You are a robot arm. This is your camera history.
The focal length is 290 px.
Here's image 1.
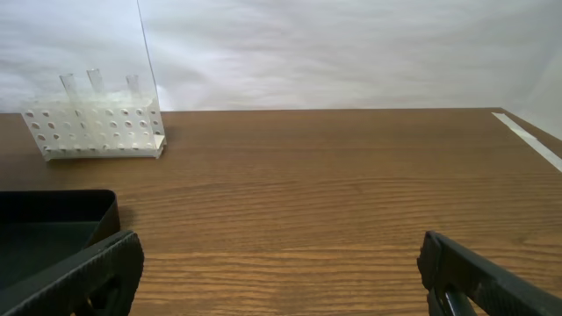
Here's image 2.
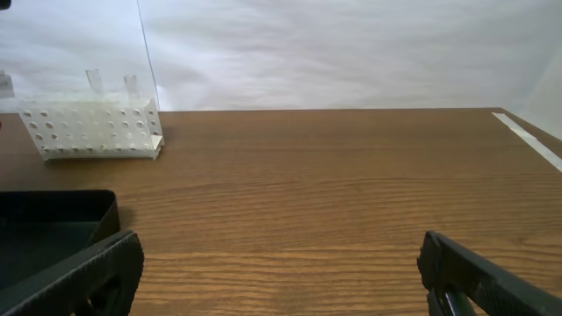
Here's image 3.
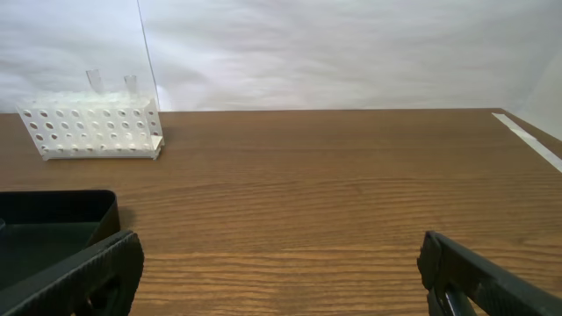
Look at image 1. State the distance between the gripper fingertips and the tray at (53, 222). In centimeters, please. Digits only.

35.2

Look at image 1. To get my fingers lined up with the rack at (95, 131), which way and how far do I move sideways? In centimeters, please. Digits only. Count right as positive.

-29.9

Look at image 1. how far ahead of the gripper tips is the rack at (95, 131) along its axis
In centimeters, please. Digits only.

29.5

